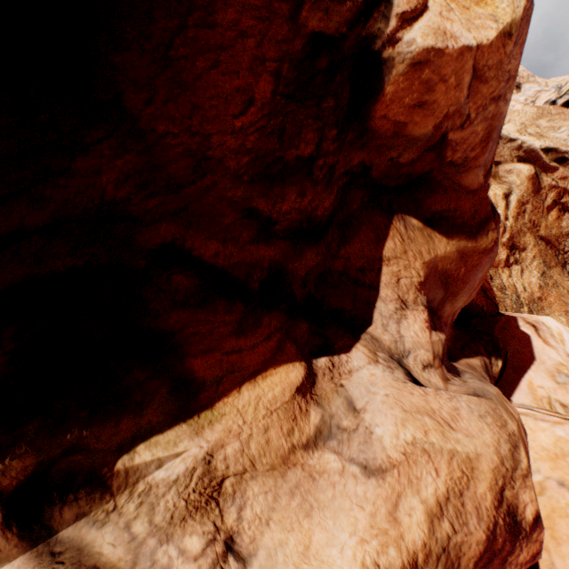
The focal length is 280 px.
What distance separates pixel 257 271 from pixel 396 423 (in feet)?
7.58

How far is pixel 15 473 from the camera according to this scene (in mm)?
2006

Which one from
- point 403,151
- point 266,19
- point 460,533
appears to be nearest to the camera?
point 460,533

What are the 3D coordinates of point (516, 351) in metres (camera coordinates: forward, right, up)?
(9.52, 7.75, -2.25)

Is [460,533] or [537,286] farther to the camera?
[537,286]

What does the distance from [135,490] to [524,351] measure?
11797 mm

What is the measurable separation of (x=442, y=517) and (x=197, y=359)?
9.11 ft

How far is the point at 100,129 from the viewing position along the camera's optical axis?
9.36 ft

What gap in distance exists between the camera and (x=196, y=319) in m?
2.94

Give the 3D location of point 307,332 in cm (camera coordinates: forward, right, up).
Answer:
(337, 27, -57)

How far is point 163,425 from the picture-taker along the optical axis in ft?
8.35

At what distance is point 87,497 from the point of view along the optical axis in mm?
2254

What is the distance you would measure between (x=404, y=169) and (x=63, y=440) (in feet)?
16.9

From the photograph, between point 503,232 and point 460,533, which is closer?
point 460,533

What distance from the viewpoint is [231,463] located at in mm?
2543

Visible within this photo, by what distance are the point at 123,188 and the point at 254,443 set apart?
2947mm

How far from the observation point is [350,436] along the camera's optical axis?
294 centimetres

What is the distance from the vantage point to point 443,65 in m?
3.73

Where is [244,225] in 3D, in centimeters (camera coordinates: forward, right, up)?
(365, -51, 76)

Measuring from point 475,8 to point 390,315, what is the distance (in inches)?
191

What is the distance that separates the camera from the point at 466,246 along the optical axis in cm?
496

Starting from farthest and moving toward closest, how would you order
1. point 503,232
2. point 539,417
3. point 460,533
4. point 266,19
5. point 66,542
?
point 503,232 → point 539,417 → point 266,19 → point 460,533 → point 66,542

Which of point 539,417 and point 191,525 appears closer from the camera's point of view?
point 191,525
